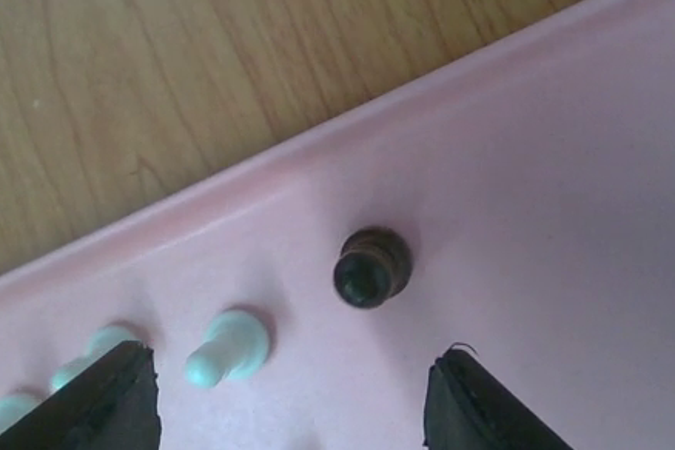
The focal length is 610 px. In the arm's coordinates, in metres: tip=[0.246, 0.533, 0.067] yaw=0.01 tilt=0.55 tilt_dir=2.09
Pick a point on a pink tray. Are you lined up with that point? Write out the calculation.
Pink tray: at (578, 181)
Spot straight below the gripper: (352, 320)
Gap right in the picture ≈ 0.046 m
Gap up in the picture ≈ 0.033 m
Picture right, in the arm's axes = (cos(yaw), sin(yaw)) = (cos(0.01), sin(0.01)) = (1.000, 0.010)
Picture up, in the arm's axes = (-sin(yaw), cos(yaw)) = (-0.010, 1.000)
Move = gap right * picture right + gap up * picture up = 0.046 * (1.000, 0.010) + 0.033 * (-0.010, 1.000) = (0.046, 0.033) m
New position = tip + move = (0.246, 0.533) + (0.046, 0.033) = (0.292, 0.566) m
Length of the move = sqrt(0.046^2 + 0.033^2) = 0.057 m
Lined up (within 0.02 m)? 0.057 >= 0.02, so no
